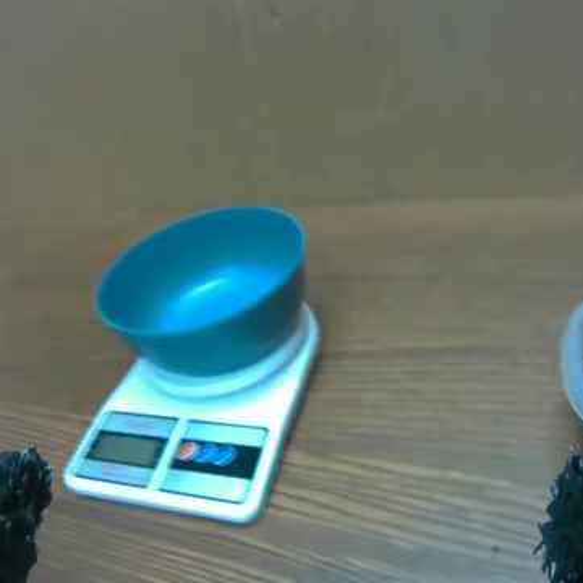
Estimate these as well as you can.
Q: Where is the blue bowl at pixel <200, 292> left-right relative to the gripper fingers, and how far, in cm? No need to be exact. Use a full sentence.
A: Centering the tool tip on the blue bowl at pixel <200, 292> calls for a sideways translation of 10 cm left.
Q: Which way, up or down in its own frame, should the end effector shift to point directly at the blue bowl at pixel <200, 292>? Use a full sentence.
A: For pointing at the blue bowl at pixel <200, 292>, the required vertical shift in the gripper frame is down.
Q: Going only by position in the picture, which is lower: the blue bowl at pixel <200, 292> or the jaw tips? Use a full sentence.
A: The jaw tips are lower in the picture.
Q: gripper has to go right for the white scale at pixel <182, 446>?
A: nope
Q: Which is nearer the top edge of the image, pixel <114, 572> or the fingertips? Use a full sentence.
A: The fingertips are nearer the top of the image than pixel <114, 572>.
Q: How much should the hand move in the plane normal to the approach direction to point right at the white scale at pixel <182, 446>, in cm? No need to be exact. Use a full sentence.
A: In the end effector's frame, pointing the fingers straight at the white scale at pixel <182, 446> calls for a shift of 9 cm left and 19 cm down.
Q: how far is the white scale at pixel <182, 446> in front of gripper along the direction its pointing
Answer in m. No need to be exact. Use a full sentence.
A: The approach-axis offset between the TCP and the white scale at pixel <182, 446> is 0.22 m.
